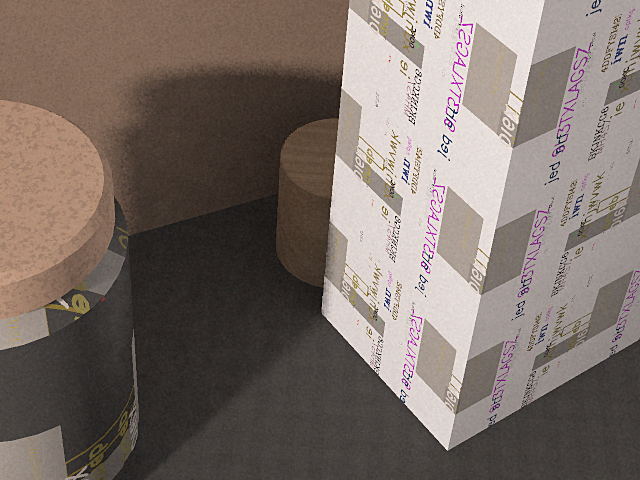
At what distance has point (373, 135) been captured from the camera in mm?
363

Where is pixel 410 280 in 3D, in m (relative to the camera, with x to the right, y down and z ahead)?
(0.026, 0.011, 0.377)

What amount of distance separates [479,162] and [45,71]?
140 millimetres

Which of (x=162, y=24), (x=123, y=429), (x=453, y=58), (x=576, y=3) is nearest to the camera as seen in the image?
(x=576, y=3)

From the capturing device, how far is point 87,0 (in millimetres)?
381

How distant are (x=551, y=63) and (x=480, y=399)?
0.124 meters

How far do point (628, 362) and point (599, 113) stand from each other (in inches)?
4.99

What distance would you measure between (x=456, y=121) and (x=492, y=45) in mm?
29

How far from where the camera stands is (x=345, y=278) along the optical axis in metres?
0.410

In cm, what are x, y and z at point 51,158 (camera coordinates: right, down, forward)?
(-6.5, -2.0, 32.3)

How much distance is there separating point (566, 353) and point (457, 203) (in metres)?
0.087

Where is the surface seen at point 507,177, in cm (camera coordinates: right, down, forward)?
(4.5, -1.5, 31.9)

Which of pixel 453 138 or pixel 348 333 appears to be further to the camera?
pixel 348 333

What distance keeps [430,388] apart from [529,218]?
2.96 inches

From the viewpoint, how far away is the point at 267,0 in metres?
0.411

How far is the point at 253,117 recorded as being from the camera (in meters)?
0.442

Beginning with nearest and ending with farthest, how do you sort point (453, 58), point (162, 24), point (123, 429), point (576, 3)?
point (576, 3), point (453, 58), point (123, 429), point (162, 24)

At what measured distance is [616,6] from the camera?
30.1 cm

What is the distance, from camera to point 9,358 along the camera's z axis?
0.309 m

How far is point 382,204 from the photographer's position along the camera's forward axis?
0.373 metres

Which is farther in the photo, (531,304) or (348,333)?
(348,333)

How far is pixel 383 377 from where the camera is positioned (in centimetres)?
41.4
